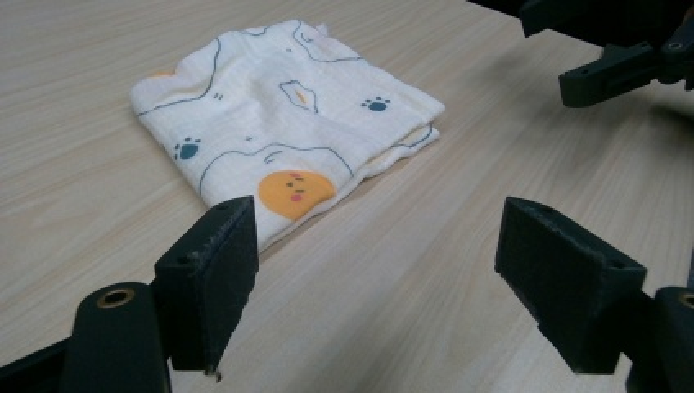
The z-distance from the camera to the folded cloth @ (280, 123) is 21.0 cm.
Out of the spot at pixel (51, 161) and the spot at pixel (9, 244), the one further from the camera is the spot at pixel (51, 161).
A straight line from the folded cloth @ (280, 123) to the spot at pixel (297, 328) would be 11.8 cm long.
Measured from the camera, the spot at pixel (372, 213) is 18.7 cm away.
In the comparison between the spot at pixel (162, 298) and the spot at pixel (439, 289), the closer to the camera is the spot at pixel (162, 298).
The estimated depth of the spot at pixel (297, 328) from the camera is 14.5 cm.
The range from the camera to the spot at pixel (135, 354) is 5.1 cm.
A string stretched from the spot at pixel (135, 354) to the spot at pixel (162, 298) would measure 1.7 cm.
